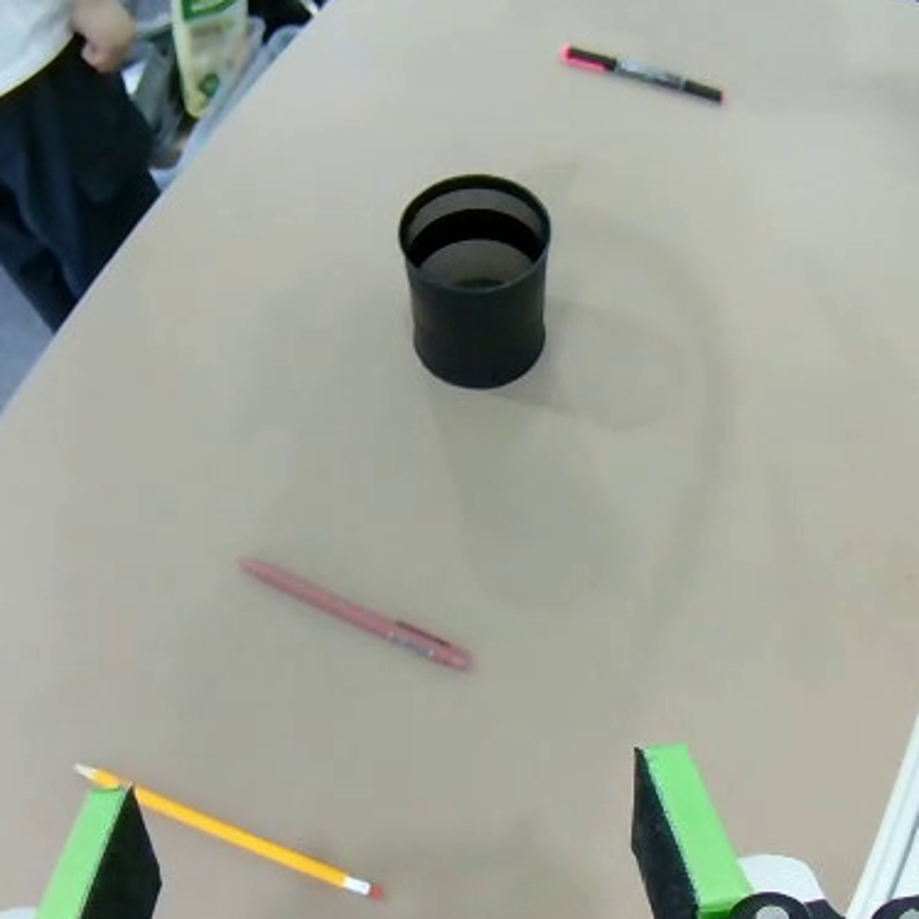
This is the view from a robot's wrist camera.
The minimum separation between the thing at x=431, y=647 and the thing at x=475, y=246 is 142 millimeters.
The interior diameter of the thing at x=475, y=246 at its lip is 77 millimeters.
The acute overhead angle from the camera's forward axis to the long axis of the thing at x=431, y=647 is 60 deg.
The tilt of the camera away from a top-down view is 26 deg.
